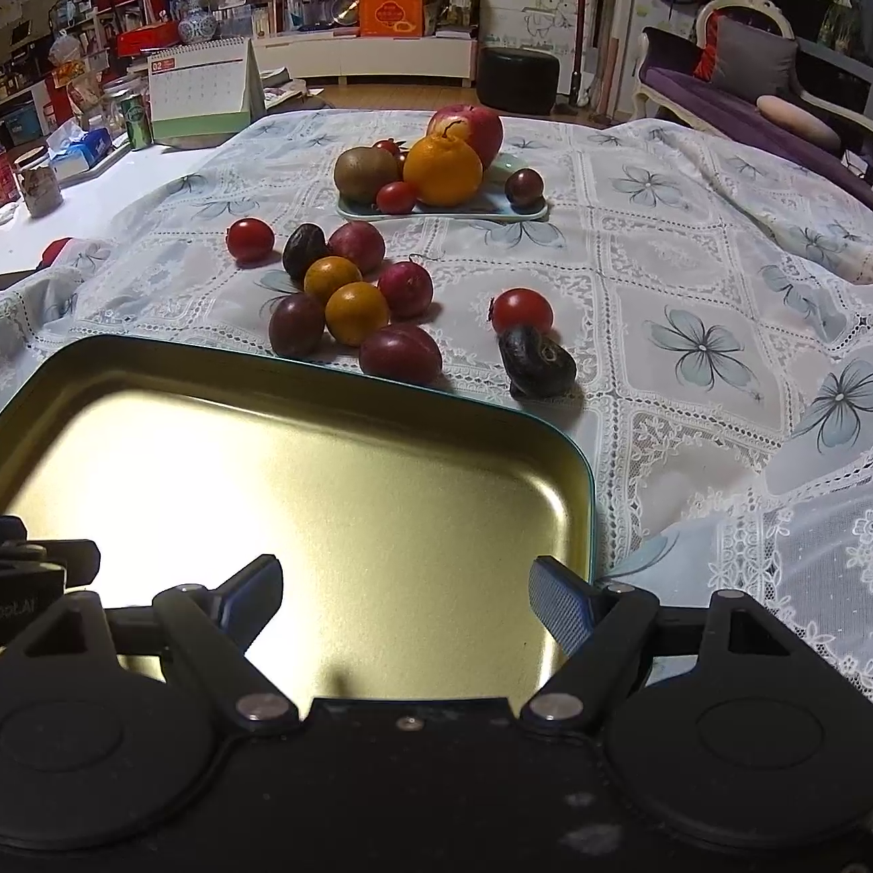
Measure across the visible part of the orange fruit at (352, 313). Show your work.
True span: about 3.9 cm
Opposite edges: (329, 332), (380, 292)
Apparent span = sqrt((380 - 329)^2 + (332 - 292)^2) = 65 px
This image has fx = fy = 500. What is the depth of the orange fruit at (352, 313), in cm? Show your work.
Depth = focal length * true span / apparent span = 500 * 3.9 / 65 = 30.0 cm
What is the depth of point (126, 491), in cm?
23.4
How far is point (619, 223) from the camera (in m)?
0.40
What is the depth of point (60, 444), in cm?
25.1
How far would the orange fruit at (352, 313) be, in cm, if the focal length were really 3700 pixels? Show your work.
Depth = focal length * true span / apparent span = 3700 * 3.9 / 65 = 222.0 cm
